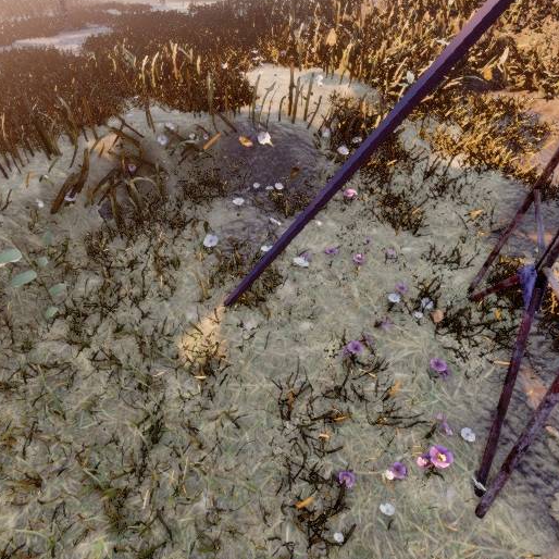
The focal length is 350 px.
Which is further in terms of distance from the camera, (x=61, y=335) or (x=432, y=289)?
(x=432, y=289)

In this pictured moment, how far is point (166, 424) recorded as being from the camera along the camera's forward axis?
414 centimetres

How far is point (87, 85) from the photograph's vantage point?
9.76m

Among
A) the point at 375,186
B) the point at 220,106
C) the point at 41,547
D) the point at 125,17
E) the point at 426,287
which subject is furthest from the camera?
the point at 125,17

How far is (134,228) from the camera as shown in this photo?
253 inches

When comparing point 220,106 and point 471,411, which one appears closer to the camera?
point 471,411

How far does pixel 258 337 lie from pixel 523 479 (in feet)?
10.7

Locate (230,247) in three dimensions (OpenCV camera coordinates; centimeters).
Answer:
(-92, -62, 639)

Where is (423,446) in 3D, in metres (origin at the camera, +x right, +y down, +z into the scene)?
(1.55, 1.78, 3.95)

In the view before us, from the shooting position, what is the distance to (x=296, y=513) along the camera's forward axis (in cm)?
354

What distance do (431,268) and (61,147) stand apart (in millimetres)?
7818

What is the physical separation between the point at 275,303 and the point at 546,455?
361cm

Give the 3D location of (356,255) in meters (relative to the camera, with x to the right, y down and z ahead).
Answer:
(1.24, -0.42, 5.64)

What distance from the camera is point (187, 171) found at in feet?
26.4

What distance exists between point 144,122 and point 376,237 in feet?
20.2

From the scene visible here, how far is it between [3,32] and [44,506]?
24699 mm

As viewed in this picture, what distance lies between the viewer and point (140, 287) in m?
5.29

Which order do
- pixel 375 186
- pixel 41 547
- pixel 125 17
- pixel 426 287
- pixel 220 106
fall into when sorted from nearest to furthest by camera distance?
1. pixel 41 547
2. pixel 426 287
3. pixel 375 186
4. pixel 220 106
5. pixel 125 17

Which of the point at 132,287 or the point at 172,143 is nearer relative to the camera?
the point at 132,287

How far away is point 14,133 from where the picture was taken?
7485mm

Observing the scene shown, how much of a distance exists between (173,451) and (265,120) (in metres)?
7.24

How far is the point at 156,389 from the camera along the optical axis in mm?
4444

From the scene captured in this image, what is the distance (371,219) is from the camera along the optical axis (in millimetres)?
6976
